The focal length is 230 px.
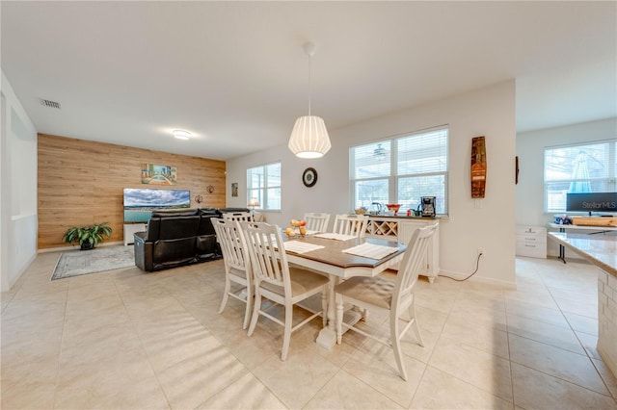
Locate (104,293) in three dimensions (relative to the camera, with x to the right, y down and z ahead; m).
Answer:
(-2.45, 1.06, 2.71)

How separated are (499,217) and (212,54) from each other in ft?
12.7

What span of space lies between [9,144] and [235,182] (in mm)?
4857

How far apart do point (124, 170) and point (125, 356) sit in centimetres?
589

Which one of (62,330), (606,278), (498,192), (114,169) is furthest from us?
(114,169)

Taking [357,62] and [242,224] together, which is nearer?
[242,224]

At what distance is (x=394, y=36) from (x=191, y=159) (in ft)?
22.4

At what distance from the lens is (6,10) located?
174 centimetres

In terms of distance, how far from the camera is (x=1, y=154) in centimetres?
272

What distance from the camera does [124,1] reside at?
1682 millimetres

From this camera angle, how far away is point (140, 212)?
19.5 feet

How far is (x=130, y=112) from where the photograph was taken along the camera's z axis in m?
3.73

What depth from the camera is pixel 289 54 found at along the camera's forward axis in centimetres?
228

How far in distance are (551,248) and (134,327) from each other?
661 cm

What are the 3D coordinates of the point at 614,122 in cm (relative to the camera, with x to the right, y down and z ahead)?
(524, -141, 386)

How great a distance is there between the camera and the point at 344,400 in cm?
128

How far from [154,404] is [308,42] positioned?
2889 millimetres

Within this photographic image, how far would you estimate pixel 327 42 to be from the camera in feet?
6.90

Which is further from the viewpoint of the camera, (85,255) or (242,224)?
(85,255)

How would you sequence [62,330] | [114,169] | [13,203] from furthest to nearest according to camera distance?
[114,169] → [13,203] → [62,330]

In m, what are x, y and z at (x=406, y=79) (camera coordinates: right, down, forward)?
(1.19, -1.53, 2.74)

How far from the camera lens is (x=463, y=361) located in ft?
5.17

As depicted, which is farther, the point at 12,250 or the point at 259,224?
the point at 12,250
